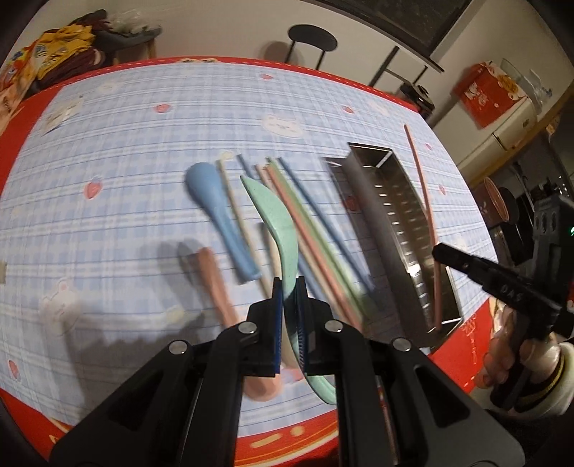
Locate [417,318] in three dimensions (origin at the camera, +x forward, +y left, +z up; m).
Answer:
(0.204, -0.147, -0.100)

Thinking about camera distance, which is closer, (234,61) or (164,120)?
(164,120)

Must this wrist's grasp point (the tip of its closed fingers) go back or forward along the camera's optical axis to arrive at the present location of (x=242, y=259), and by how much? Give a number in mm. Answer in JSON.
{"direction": "forward", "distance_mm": 68}

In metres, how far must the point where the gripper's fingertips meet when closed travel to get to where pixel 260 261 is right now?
0.085

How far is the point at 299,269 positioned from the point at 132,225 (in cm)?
17.7

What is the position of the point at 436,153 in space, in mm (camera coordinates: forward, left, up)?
(486, -418, 215)

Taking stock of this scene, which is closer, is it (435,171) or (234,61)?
(234,61)

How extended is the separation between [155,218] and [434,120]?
7.778 feet

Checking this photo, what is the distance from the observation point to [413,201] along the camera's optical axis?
0.287 metres

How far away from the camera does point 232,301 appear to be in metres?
0.187

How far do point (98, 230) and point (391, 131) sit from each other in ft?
1.820

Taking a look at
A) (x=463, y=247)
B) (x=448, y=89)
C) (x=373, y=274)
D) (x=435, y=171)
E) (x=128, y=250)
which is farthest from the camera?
(x=448, y=89)

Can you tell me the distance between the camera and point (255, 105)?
316mm

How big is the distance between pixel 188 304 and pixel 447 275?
31.4 centimetres

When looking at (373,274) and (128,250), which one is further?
(373,274)

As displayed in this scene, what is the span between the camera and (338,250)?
24.5 centimetres

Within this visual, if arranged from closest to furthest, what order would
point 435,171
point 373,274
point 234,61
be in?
point 373,274 < point 234,61 < point 435,171

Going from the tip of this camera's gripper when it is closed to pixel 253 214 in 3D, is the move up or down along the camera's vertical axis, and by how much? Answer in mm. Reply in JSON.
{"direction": "up", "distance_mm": 52}

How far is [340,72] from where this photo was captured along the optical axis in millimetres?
1134

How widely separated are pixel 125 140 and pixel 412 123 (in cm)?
67.8

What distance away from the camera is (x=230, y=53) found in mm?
875

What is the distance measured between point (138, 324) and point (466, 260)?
30.0 centimetres

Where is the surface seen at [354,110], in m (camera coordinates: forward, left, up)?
(0.415, -0.147, 0.262)

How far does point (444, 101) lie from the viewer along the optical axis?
138.4 cm

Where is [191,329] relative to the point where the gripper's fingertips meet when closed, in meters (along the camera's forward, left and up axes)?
(0.034, 0.082, -0.051)

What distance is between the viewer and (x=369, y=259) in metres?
0.254

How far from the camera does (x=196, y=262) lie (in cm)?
19.2
